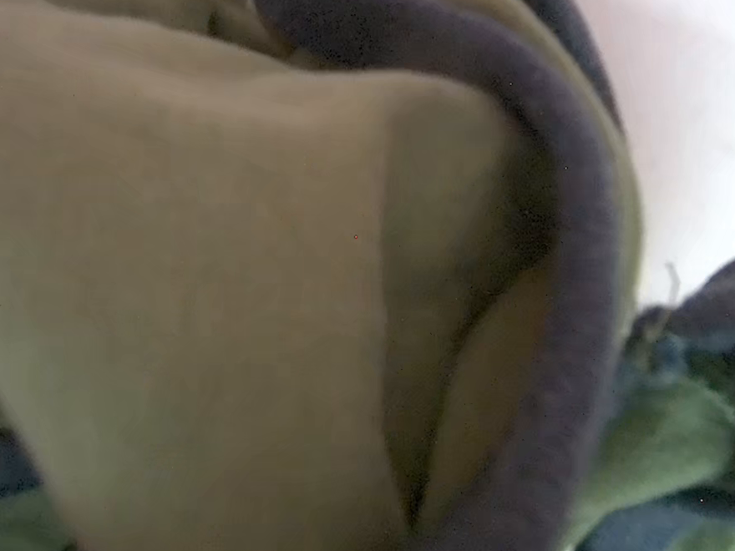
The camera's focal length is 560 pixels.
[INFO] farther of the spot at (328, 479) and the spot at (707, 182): the spot at (707, 182)
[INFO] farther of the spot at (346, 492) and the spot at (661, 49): the spot at (661, 49)
